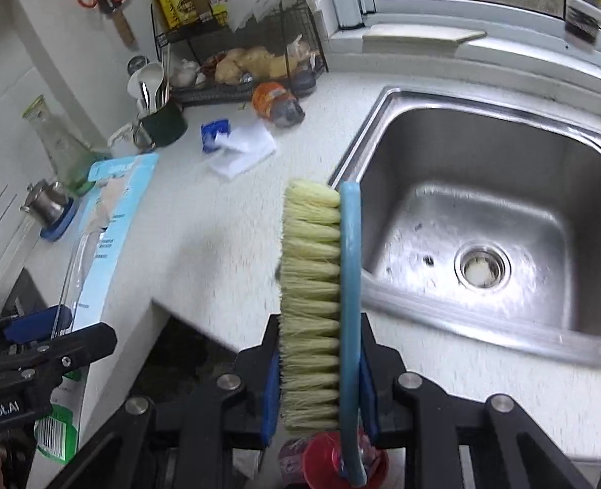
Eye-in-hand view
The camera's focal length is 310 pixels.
Query: 1 m: is the surface at 402,109 farther than that from the camera? Answer yes or no.
Result: no
Query: What's the z-distance of the surface at 472,196 from the camera? Roughly is fine.
Result: 0.53 m
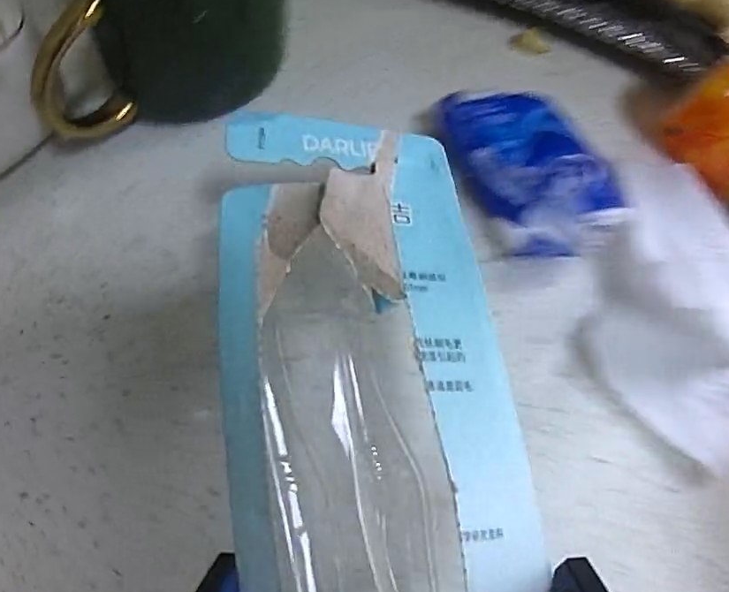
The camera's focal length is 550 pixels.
Query: 0.3 m: is the surface at 117,444 farther than that from the camera? Answer yes or no.
Result: no
Query: What's the z-distance of the surface at 726,13 from the camera? Roughly is fine.
Result: 0.19 m
